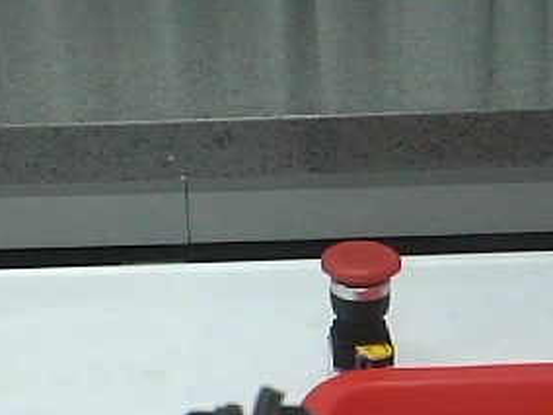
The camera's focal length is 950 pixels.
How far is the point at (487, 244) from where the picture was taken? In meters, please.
Looks like 0.650 m.
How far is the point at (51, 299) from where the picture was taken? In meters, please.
Looks like 0.591 m.
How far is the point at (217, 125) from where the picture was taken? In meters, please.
Looks like 0.603 m.
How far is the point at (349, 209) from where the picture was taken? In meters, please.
Looks like 0.637 m.
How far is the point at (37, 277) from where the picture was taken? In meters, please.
Looks like 0.621 m.
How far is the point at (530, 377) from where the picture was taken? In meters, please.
Looks like 0.435 m.
